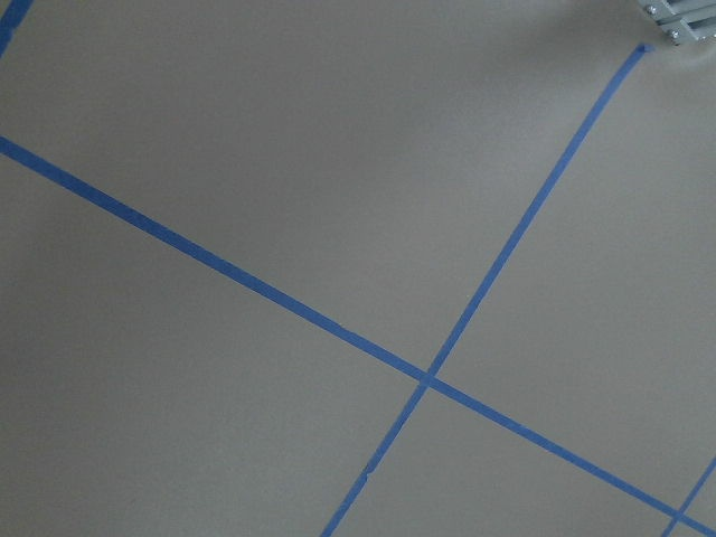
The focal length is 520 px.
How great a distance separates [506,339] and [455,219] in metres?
0.127

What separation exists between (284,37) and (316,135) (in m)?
0.072

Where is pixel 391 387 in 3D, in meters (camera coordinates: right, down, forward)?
(0.029, 0.103, 0.461)

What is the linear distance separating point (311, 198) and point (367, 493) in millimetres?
275

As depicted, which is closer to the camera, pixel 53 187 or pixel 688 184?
pixel 53 187

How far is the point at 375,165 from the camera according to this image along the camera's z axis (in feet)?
1.353

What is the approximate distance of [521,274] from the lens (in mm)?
473

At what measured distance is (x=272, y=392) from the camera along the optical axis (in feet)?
1.409

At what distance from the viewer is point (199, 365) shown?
0.408 metres

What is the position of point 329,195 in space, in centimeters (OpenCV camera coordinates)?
(-2.3, -6.0, 40.7)

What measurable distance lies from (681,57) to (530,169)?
179mm

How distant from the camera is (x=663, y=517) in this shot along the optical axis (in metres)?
0.601

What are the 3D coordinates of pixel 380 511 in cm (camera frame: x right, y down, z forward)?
(2.1, 22.5, 48.6)

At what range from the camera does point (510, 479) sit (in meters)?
0.522

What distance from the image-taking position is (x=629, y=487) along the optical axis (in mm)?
573

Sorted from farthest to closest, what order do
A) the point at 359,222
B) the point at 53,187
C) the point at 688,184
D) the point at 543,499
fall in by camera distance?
the point at 543,499 → the point at 688,184 → the point at 359,222 → the point at 53,187

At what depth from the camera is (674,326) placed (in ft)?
1.769

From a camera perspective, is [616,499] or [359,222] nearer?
[359,222]

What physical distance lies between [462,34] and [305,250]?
0.210 m

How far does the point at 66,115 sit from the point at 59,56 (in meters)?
0.037

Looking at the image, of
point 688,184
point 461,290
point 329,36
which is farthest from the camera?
point 688,184

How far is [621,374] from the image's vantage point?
1.749 feet
